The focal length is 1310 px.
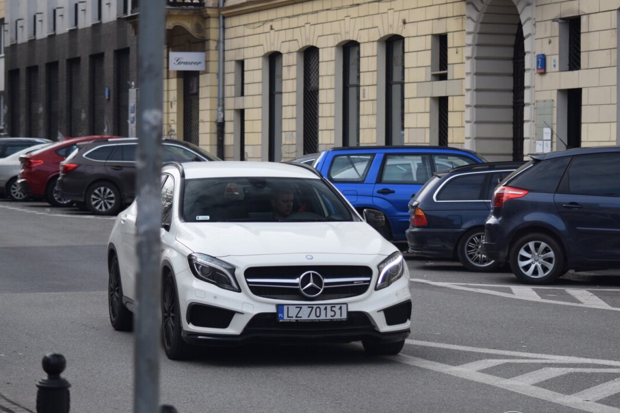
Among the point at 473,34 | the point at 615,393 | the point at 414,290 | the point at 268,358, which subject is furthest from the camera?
the point at 473,34

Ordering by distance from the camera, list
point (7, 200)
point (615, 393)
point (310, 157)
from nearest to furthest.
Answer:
1. point (615, 393)
2. point (310, 157)
3. point (7, 200)

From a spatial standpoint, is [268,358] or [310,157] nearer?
[268,358]

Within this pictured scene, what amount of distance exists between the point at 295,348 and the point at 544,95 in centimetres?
1690

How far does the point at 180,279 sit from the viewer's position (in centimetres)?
940

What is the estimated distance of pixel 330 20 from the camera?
3452 centimetres

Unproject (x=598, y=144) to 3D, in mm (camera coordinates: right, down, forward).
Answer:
(5551, -1190, 25208)

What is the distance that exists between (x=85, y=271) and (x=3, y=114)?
2136 inches

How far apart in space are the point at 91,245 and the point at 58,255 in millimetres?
1856

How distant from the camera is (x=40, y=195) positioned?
31.9 metres

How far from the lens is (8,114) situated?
67313mm

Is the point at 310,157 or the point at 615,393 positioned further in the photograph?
the point at 310,157

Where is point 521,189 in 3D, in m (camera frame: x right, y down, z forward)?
(2.50, -0.20, 15.47)

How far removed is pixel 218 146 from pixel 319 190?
30.3 metres

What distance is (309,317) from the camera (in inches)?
361

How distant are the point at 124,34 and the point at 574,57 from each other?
88.4ft

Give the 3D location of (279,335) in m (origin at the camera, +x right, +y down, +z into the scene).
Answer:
(-0.22, 0.90, 9.19)

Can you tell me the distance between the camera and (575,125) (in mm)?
26132

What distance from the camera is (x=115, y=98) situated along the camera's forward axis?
50.9 m

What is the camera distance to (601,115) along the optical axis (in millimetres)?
24759

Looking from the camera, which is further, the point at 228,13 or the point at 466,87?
the point at 228,13

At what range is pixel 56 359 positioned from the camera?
4.76 meters

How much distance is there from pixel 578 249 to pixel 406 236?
3617 millimetres
